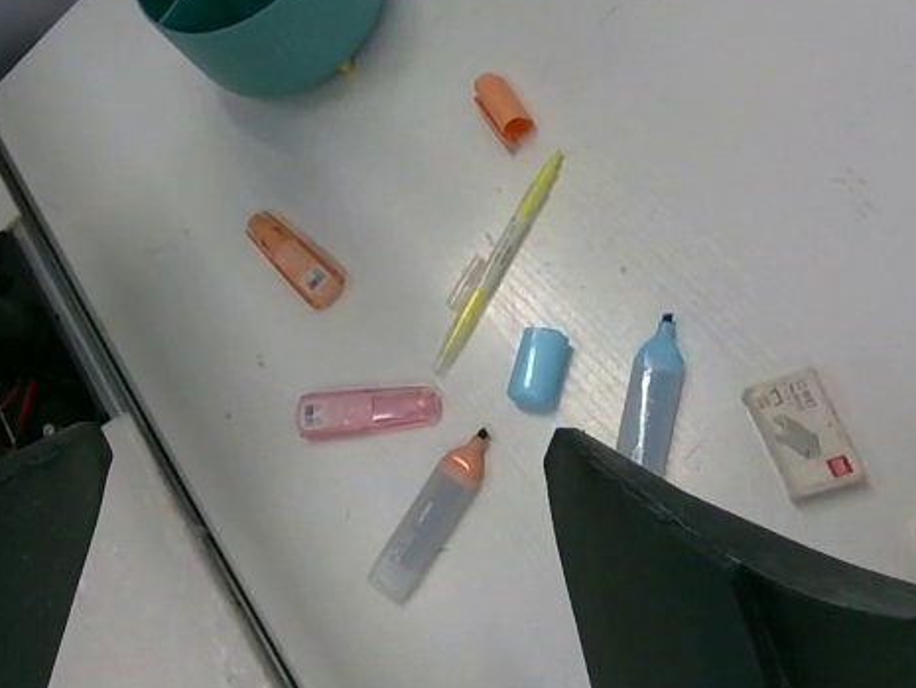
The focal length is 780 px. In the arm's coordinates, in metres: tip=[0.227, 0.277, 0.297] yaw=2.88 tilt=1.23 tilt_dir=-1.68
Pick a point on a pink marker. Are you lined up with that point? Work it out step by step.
Pink marker: pixel (331, 414)
Spot straight below the gripper: (562, 544)
Offset right in the picture ≈ -0.123 m
Offset up in the picture ≈ 0.075 m
Picture right, in the arm's axes = (cos(yaw), sin(yaw)) = (cos(2.88), sin(2.88)) = (-0.966, 0.259)
Picture up, in the arm's axes = (-sin(yaw), cos(yaw)) = (-0.259, -0.966)
Move = offset right × picture right + offset up × picture up = -0.123 × (-0.966, 0.259) + 0.075 × (-0.259, -0.966) = (0.099, -0.104) m
New position = tip + move = (0.227, 0.277) + (0.099, -0.104) = (0.326, 0.173) m
Length of the move = √(0.099² + (-0.104)²) = 0.144 m
Lined up (within 0.02 m)? 0.144 ≥ 0.02, so no
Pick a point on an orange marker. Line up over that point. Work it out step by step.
Orange marker: pixel (446, 497)
Spot straight below the gripper: (562, 544)
Offset right in the picture ≈ -0.059 m
Offset up in the picture ≈ 0.026 m
Picture right, in the arm's axes = (cos(yaw), sin(yaw)) = (cos(2.88), sin(2.88)) = (-0.966, 0.259)
Picture up, in the arm's axes = (-sin(yaw), cos(yaw)) = (-0.259, -0.966)
Move = offset right × picture right + offset up × picture up = -0.059 × (-0.966, 0.259) + 0.026 × (-0.259, -0.966) = (0.050, -0.040) m
New position = tip + move = (0.227, 0.277) + (0.050, -0.040) = (0.277, 0.237) m
Length of the move = √(0.050² + (-0.040)²) = 0.064 m
Already lined up (within 0.02 m)? 0.064 ≥ 0.02, so no
